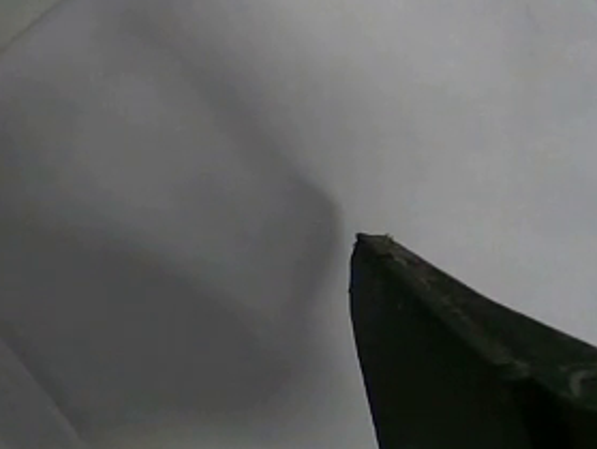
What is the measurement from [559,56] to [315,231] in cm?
5.7

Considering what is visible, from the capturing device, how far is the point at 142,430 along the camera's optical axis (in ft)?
0.57

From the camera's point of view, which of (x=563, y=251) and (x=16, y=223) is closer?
(x=16, y=223)

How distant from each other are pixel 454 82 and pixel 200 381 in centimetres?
7.7

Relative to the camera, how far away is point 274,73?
15.5cm

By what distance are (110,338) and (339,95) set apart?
0.212 feet

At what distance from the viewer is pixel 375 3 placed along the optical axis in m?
0.15

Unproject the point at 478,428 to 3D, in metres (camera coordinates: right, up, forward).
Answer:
(0.019, -0.022, 0.099)

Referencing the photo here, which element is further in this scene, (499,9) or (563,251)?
(563,251)

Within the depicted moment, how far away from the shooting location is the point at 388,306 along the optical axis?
13.2cm

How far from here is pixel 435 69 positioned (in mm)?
163

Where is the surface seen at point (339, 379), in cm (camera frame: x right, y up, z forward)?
(0.8, -3.2, 18.0)

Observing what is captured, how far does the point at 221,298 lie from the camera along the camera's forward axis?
0.17m

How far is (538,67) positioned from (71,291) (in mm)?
99

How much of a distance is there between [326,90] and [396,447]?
65 mm

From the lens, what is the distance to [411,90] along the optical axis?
16.3 centimetres

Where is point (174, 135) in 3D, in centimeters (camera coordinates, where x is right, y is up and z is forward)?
(-2.3, 1.6, 15.4)

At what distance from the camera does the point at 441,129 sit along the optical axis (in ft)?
0.55

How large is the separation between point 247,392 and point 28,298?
0.160 feet

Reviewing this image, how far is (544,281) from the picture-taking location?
185 millimetres
